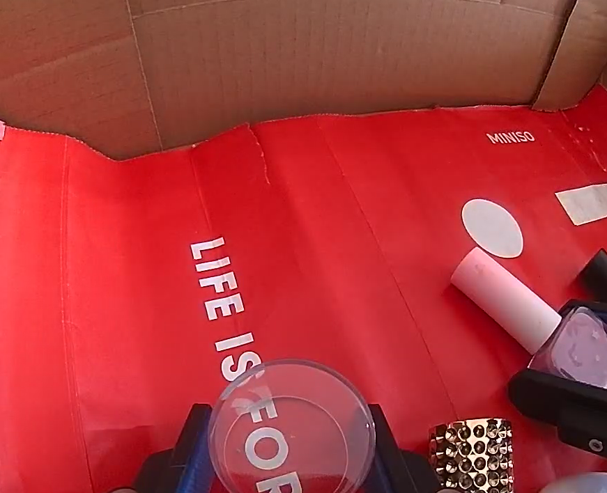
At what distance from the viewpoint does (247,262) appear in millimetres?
151

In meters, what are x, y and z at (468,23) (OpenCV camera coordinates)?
(0.078, -0.108, 0.174)

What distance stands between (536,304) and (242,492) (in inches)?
4.41

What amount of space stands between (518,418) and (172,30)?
0.183 meters

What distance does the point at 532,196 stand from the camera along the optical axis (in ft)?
0.628

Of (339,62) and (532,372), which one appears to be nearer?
(532,372)

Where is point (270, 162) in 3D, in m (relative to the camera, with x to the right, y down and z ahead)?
(-0.013, -0.034, 0.173)

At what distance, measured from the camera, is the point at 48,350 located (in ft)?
0.348

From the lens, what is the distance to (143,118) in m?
0.165

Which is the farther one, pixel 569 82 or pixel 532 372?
pixel 569 82

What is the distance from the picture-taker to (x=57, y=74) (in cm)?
13.2

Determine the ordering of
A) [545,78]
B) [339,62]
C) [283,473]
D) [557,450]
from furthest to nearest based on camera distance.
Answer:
[545,78] → [339,62] → [557,450] → [283,473]

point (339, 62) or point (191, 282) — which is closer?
point (191, 282)

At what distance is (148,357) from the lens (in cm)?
12.6

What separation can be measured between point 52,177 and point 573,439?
0.197 meters

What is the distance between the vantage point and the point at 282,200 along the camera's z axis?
16.4 centimetres

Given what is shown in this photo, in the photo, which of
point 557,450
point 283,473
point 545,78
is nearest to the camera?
point 283,473

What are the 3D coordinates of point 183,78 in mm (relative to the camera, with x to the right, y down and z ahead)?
(-46, -68, 158)

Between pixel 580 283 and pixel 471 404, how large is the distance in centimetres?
8.8

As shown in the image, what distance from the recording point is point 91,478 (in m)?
0.093

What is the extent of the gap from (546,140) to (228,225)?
0.617 feet

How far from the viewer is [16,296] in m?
0.108

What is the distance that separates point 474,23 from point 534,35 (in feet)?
0.138
